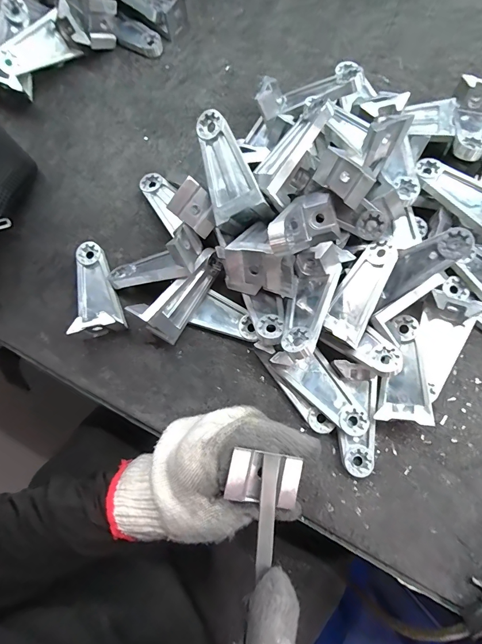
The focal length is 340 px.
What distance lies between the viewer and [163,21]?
40.3 centimetres

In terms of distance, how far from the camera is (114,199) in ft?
1.182

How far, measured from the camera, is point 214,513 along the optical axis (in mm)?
223

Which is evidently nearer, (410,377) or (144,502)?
(144,502)

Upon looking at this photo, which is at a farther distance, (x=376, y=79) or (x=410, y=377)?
(x=376, y=79)

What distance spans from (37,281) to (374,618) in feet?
2.502

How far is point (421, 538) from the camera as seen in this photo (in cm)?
27.9

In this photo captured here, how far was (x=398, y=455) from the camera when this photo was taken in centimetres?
29.5

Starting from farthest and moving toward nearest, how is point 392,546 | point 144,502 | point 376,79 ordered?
point 376,79, point 392,546, point 144,502

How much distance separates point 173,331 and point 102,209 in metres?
0.162

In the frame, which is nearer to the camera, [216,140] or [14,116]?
[216,140]

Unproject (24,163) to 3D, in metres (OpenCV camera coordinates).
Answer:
(-0.220, -0.161, 0.341)

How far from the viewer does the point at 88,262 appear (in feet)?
1.105

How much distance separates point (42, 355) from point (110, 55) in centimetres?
36.2

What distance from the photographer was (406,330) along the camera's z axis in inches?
12.08

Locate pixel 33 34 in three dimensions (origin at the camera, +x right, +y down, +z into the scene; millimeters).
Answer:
(-230, -317, 373)

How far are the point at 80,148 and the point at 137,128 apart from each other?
2.64 inches

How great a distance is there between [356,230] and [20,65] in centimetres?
40.6

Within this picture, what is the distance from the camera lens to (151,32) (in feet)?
1.293

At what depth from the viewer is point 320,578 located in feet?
1.225

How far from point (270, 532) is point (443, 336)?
0.227 metres

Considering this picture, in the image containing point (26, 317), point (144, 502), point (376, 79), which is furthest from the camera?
point (376, 79)

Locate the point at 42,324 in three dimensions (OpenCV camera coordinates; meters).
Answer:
(-0.194, 0.003, 0.330)
